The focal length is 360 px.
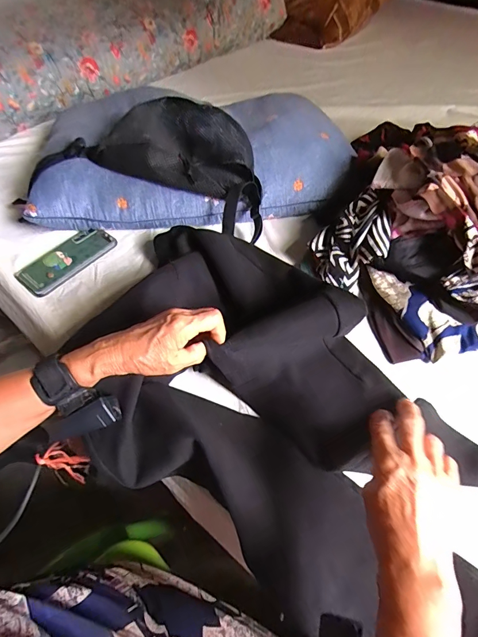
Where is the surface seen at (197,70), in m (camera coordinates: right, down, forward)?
(-0.115, -0.687, 1.002)

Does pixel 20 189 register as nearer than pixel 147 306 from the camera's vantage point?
No

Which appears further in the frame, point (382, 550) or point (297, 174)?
point (297, 174)

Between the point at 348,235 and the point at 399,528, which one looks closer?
the point at 399,528

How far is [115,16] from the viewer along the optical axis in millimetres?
814

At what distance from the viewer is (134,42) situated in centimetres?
83.5

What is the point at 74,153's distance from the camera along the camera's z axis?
59.9 centimetres

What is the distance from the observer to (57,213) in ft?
1.93

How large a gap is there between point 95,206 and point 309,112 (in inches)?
17.00

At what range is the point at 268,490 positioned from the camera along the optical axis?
17.46 inches

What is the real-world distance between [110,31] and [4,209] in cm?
49.0

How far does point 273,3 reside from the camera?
103.4 cm

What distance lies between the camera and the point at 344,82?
0.98 meters

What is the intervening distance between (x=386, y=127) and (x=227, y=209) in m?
0.45

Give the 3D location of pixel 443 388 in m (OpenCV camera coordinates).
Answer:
(0.271, 0.093, 0.480)

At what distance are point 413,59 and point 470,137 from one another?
2.301 feet

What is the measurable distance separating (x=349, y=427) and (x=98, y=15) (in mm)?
1045

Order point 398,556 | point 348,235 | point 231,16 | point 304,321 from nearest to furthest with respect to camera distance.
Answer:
point 398,556
point 304,321
point 348,235
point 231,16

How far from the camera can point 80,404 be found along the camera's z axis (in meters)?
0.38

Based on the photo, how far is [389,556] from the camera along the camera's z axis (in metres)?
0.28

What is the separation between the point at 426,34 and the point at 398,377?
109.3cm

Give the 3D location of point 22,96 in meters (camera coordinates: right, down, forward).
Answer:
(-0.435, -0.447, 0.727)

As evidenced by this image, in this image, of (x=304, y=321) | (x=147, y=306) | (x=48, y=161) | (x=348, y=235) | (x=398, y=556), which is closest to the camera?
(x=398, y=556)
